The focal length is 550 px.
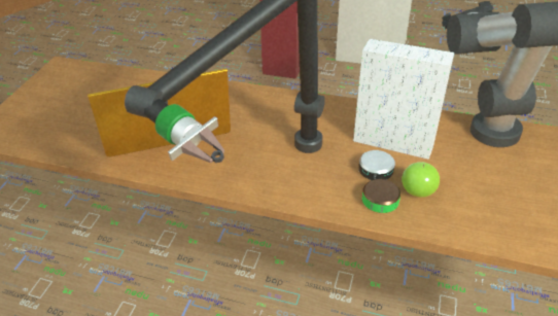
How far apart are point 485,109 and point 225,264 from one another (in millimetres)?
1082

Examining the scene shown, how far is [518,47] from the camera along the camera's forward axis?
4.086 ft

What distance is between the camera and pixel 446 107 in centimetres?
278.2

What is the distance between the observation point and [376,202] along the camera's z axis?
1.27 metres

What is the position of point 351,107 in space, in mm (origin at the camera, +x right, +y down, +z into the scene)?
(208, -145, 1602)

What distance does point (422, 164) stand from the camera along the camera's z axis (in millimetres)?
1299

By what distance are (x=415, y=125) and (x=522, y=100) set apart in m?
0.26

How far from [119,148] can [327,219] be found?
584mm

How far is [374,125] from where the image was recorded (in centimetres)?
142.6

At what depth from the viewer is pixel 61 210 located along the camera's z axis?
2265 millimetres

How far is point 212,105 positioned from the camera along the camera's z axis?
1426 millimetres

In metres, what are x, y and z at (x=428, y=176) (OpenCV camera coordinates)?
(0.338, 0.042, 1.275)

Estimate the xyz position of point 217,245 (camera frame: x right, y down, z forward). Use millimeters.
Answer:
(-238, 340, 2118)

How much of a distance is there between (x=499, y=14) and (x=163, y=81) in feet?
2.60

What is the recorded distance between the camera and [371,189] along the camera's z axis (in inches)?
50.95

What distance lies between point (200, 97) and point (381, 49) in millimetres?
458

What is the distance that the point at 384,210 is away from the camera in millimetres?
1274
